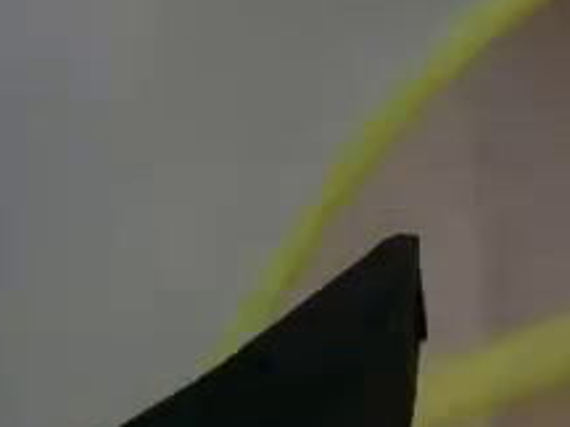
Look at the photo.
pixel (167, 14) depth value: 24.0 cm
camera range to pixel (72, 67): 23.7 cm
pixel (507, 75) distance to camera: 24.2 cm
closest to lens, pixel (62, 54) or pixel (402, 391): pixel (402, 391)
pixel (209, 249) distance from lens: 23.2 cm
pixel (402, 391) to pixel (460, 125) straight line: 15.8 cm
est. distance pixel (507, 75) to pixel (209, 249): 9.6 cm
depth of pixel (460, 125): 24.0 cm
